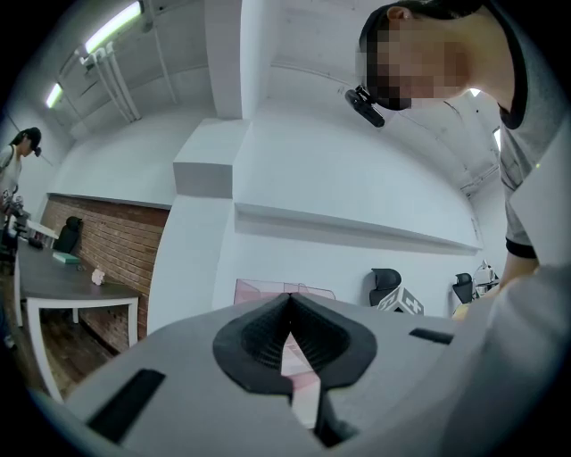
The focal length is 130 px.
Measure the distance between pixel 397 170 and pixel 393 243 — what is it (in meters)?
0.89

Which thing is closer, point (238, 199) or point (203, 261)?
point (203, 261)

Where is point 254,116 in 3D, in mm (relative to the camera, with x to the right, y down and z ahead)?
(-339, -1178, 1173)

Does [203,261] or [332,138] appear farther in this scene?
[332,138]

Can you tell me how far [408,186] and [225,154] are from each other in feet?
5.95

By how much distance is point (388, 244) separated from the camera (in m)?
1.05

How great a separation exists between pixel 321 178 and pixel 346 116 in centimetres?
141.3

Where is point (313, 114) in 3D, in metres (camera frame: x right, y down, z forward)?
(0.332, -1.387, 1.358)

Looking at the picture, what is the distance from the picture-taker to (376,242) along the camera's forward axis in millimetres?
1039

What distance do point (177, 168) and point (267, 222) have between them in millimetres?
706

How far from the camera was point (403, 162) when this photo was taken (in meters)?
1.37

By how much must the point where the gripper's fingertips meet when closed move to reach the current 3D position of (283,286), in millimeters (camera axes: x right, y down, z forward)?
(-24, 228, 499)

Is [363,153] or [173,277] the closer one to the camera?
[173,277]

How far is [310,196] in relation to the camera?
0.91 meters

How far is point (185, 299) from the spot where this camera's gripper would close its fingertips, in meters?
0.78

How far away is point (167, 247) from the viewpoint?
63.0 centimetres

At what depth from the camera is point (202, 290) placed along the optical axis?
594 mm

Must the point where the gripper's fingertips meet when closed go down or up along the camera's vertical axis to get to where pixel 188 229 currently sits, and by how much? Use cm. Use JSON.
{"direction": "up", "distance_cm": 3.7}

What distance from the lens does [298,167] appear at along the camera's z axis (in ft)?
3.23

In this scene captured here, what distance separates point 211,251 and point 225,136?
759 mm

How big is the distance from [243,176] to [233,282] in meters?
0.71

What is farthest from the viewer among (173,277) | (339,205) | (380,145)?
(380,145)

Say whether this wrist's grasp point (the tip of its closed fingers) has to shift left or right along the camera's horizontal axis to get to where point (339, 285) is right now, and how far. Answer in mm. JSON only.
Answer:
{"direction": "right", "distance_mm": 369}

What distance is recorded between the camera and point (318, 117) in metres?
1.35

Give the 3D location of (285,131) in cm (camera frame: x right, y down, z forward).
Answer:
(-1.5, -91.7, 113.3)

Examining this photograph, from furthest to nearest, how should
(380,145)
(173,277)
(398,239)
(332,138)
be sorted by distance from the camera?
(380,145), (332,138), (398,239), (173,277)

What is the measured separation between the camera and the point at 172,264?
1.990 ft
